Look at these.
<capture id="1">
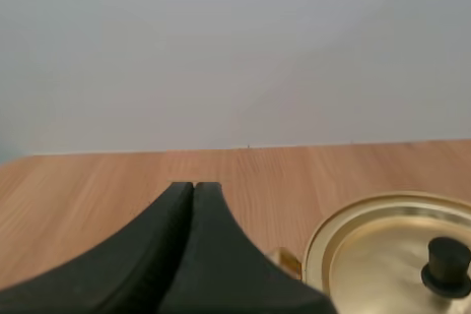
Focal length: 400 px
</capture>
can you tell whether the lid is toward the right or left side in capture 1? right
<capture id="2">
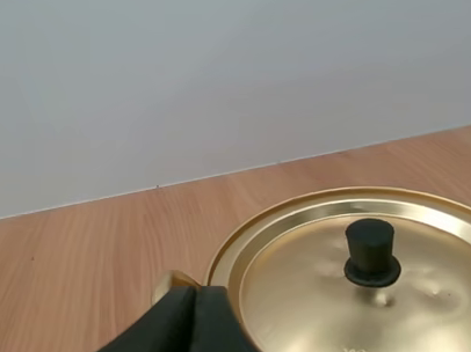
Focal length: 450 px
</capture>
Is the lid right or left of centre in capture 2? right
